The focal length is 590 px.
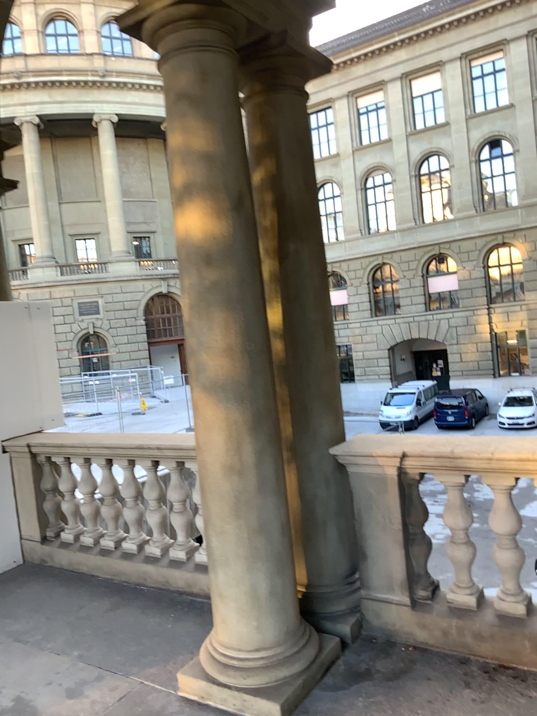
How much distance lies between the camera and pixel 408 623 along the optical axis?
2979 millimetres

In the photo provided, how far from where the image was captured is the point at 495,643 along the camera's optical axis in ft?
9.02

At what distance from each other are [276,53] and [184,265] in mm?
1254

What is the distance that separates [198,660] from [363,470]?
1199 mm

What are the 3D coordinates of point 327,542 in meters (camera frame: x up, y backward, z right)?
(-1.04, -3.20, 0.32)

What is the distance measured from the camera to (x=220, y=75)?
2680 millimetres

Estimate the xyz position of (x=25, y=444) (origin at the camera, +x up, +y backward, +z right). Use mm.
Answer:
(-735, -4613, -1883)

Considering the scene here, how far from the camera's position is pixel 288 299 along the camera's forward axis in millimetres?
3211

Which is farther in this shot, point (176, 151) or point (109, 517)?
point (109, 517)

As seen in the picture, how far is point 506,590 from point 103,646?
2130 millimetres

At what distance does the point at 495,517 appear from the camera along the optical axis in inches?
109

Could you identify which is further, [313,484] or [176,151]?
[313,484]

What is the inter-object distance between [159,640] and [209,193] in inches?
93.9

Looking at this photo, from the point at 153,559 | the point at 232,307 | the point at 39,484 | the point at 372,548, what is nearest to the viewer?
the point at 232,307

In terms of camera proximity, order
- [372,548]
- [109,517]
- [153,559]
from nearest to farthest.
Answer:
[372,548] < [153,559] < [109,517]

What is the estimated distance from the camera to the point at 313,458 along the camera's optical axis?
10.5 feet

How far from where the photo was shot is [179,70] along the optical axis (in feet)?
8.60

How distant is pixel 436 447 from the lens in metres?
2.88

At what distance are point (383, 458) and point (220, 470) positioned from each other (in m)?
0.84

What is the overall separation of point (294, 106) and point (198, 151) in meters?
0.85

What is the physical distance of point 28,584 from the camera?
4230mm

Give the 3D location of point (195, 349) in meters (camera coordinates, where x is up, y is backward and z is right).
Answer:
(0.00, -2.67, -0.32)

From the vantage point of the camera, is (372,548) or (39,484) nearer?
(372,548)
